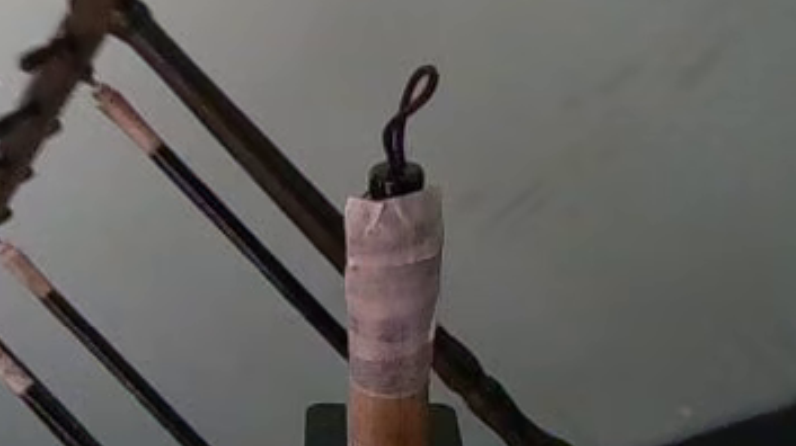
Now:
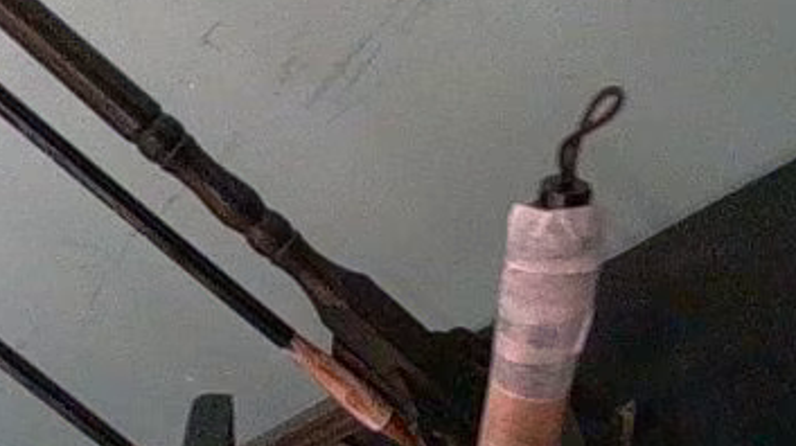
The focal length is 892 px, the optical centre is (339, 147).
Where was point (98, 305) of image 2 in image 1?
[250, 382]
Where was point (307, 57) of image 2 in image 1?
[489, 188]
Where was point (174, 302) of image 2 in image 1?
[325, 390]
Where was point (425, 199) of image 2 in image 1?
[588, 330]
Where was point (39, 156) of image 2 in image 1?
[216, 243]
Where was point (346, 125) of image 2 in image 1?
[518, 253]
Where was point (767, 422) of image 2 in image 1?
out of view
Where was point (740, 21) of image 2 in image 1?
out of view
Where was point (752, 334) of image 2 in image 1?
out of view
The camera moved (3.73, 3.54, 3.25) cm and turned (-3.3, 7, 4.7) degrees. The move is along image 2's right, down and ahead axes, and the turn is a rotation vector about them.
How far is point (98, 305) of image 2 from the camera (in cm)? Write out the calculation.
Same point in image 1: (250, 382)
Lens distortion: small
Without the rotation = (250, 382) rotated by (3.3, -7, -4.7) degrees = (158, 343)
Parallax in x = 158 − 98 = 60 px
Pixels from centre = 158 − 339 = -181 px
Depth = (focal length × move right − pixels from centre × move ahead) ÷ parallax = (892 × 3.73 − (-181) × 3.25) ÷ 60 = (3327.16 − (-588.25)) ÷ 60 = 3915.41 ÷ 60 = 65.3 cm
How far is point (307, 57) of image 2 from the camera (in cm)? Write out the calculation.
Same point in image 1: (489, 188)
Lens distortion: small
Without the rotation = (489, 188) rotated by (3.3, -7, -4.7) degrees = (379, 129)
Parallax in x = 379 − 307 = 72 px
Pixels from centre = 379 − 339 = 40 px
Depth = (focal length × move right − pixels from centre × move ahead) ÷ parallax = (892 × 3.73 − 40 × 3.25) ÷ 72 = (3327.16 − 130) ÷ 72 = 3197.16 ÷ 72 = 44.4 cm
